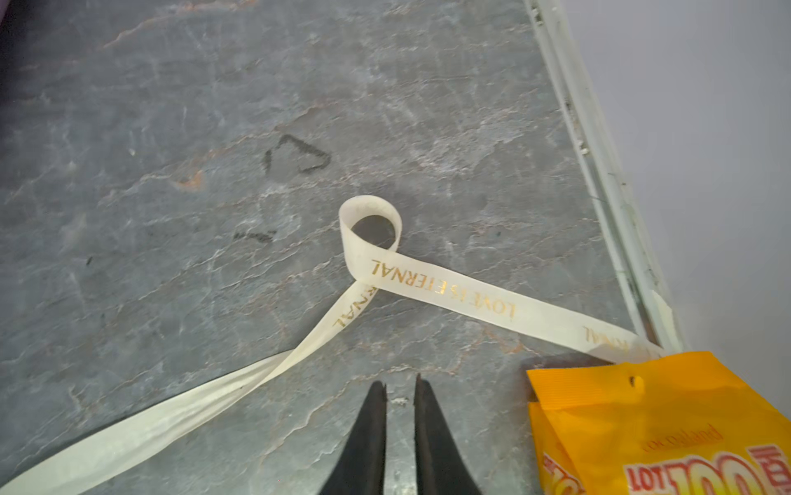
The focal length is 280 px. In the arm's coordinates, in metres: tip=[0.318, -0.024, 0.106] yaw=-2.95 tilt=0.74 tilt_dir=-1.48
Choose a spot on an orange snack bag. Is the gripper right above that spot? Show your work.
Orange snack bag: pixel (663, 425)
Where the gripper would land: (384, 359)
Error right in the picture ≈ 0.154 m
Error up in the picture ≈ -0.030 m
Picture right, in the arm's axes = (cos(yaw), sin(yaw)) = (cos(-2.95), sin(-2.95)) = (-0.982, -0.190)
Picture up, in the arm's axes = (-sin(yaw), cos(yaw)) = (0.190, -0.982)
Move = error right × picture right + error up × picture up = 0.154 × (-0.982, -0.190) + (-0.030) × (0.190, -0.982) = (-0.157, 0.000) m
Target = tip + move = (0.318, -0.024) + (-0.157, 0.000) = (0.161, -0.024) m
Distance to move = √((-0.157)² + 0.000²) = 0.157 m
Lined up (within 0.02 m)? 0.157 ≥ 0.02, so no
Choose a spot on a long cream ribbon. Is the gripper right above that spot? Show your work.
Long cream ribbon: pixel (127, 442)
Where the gripper would land: (384, 359)
Error right in the picture ≈ -0.148 m
Error up in the picture ≈ -0.039 m
Picture right, in the arm's axes = (cos(yaw), sin(yaw)) = (cos(-2.95), sin(-2.95)) = (-0.982, -0.190)
Picture up, in the arm's axes = (-sin(yaw), cos(yaw)) = (0.190, -0.982)
Move = error right × picture right + error up × picture up = -0.148 × (-0.982, -0.190) + (-0.039) × (0.190, -0.982) = (0.138, 0.066) m
Target = tip + move = (0.318, -0.024) + (0.138, 0.066) = (0.456, 0.042) m
Distance to move = √(0.138² + 0.066²) = 0.153 m
Lined up (within 0.02 m)? 0.153 ≥ 0.02, so no
